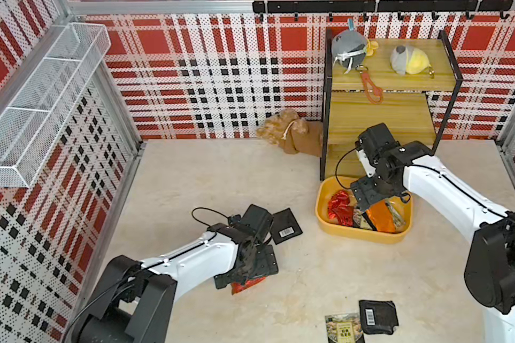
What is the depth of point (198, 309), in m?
0.905
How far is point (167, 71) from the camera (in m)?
1.089
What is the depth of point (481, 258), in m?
0.545
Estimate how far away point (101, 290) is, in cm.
48.1
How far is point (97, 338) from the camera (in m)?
0.466
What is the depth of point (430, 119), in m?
1.061
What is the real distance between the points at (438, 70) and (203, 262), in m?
0.681
